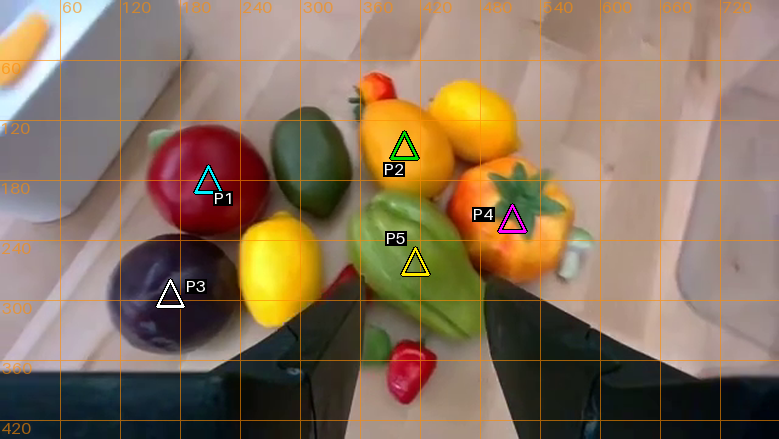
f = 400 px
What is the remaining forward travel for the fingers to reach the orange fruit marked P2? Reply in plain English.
About 153 mm along the axis.
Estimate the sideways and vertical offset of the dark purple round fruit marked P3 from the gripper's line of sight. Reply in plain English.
129 mm left and 51 mm down.
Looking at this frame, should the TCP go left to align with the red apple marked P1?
Yes
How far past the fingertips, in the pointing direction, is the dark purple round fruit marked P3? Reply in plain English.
87 mm or so.
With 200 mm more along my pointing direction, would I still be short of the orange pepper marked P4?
No
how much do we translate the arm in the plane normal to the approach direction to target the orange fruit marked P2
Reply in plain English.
3 mm left and 17 mm up, then it's aligned.
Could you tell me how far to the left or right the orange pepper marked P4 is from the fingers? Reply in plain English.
Roughly 59 mm right.
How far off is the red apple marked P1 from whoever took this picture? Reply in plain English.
Somewhere near 226 mm.
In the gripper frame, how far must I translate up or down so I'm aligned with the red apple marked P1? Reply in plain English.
Target offset 2 mm up.
